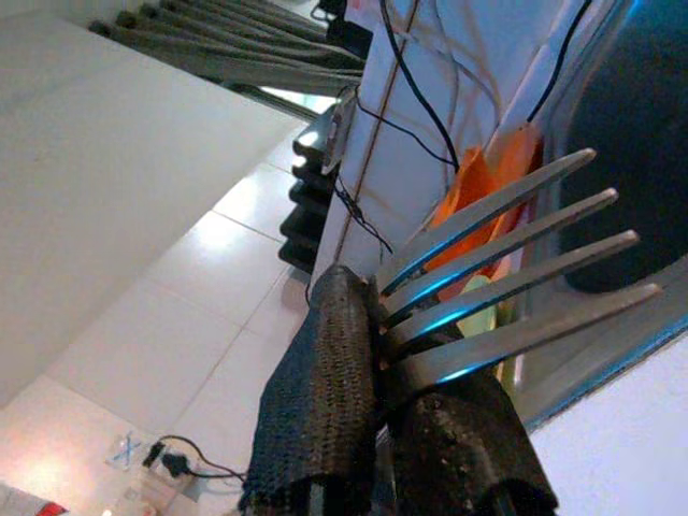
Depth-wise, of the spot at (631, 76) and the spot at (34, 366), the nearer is the spot at (631, 76).
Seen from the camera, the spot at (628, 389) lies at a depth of 15.8 centimetres.
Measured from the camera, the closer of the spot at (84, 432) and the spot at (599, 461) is the spot at (599, 461).
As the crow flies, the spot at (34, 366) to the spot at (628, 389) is 101.9 centimetres.
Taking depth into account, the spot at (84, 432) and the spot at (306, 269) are 53.9 centimetres apart.
